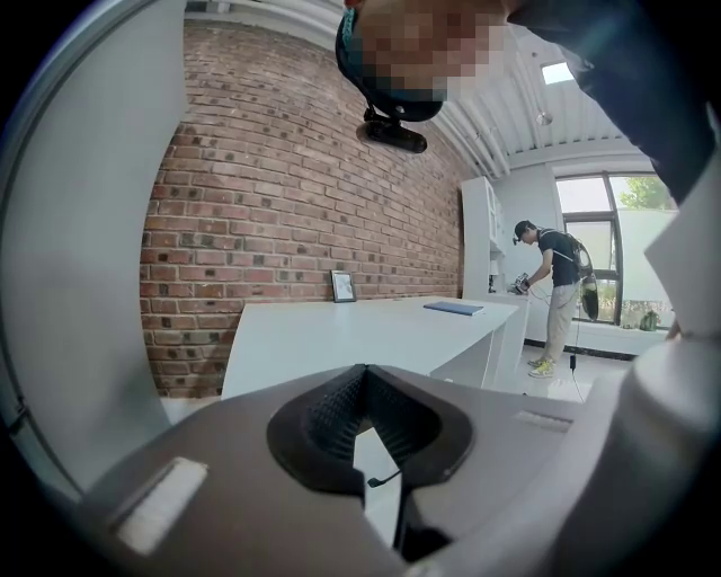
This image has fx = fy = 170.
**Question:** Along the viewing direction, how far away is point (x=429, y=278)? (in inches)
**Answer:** 48.6

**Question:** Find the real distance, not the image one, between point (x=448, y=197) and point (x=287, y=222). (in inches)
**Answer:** 57.1

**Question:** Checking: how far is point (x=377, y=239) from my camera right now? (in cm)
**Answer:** 91.5

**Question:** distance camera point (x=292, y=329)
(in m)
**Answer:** 0.353

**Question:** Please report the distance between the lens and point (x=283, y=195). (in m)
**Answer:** 0.607

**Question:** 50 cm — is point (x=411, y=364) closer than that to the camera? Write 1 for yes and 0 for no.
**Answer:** 1

